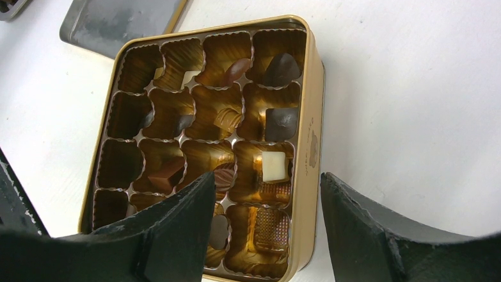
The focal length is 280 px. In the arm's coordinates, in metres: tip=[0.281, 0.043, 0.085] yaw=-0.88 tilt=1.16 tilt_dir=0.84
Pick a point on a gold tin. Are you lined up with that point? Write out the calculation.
Gold tin: pixel (281, 231)
Spot straight below the gripper: (293, 187)
Offset right in the image ≈ -0.015 m
Offset up in the image ≈ -0.032 m
Image right, in the arm's axes = (cos(yaw), sin(yaw)) = (cos(-0.88), sin(-0.88)) = (0.637, -0.771)
Image up, in the arm's axes = (-sin(yaw), cos(yaw)) = (0.771, 0.637)
Move = offset right · image right + offset up · image up = -0.015 · (0.637, -0.771) + (-0.032) · (0.771, 0.637) = (-0.034, -0.009) m
New position = tip + move = (0.281, 0.043) + (-0.034, -0.009) = (0.247, 0.034) m
Length of the move = √((-0.034)² + (-0.009)²) = 0.035 m
Lined up (within 0.02 m)? 0.035 ≥ 0.02, so no
